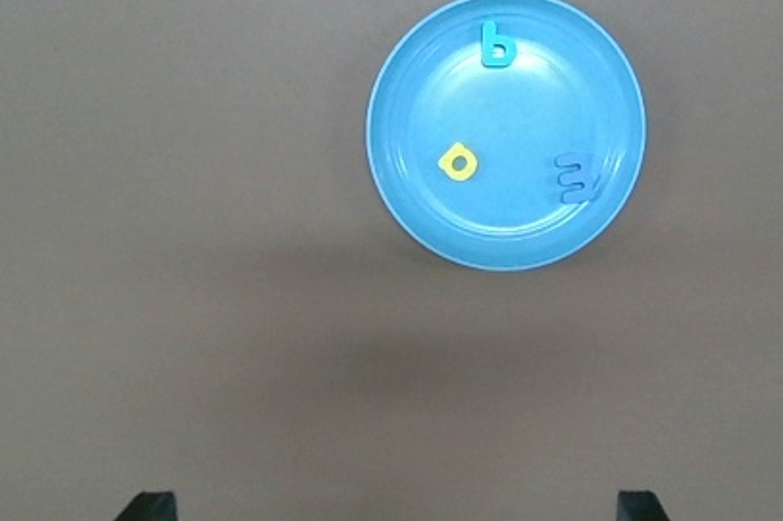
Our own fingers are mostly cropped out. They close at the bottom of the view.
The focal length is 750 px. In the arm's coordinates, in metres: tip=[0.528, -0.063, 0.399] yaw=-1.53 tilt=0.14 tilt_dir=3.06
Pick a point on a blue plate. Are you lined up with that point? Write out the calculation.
Blue plate: pixel (506, 112)
Spot straight below the gripper: (440, 193)
Offset right in the picture ~ 0.049 m
Offset up in the picture ~ 0.058 m
Picture right, in the arm's axes = (cos(yaw), sin(yaw)) = (cos(-1.53), sin(-1.53)) = (0.041, -0.999)
Picture up, in the arm's axes = (-sin(yaw), cos(yaw)) = (0.999, 0.041)
Move = offset right * picture right + offset up * picture up = 0.049 * (0.041, -0.999) + 0.058 * (0.999, 0.041) = (0.060, -0.047) m
Goal = tip + move = (0.528, -0.063) + (0.060, -0.047) = (0.588, -0.110) m
Distance to move = sqrt(0.060**2 + (-0.047)**2) = 0.076 m
Lined up (within 0.02 m)? 0.076 >= 0.02, so no
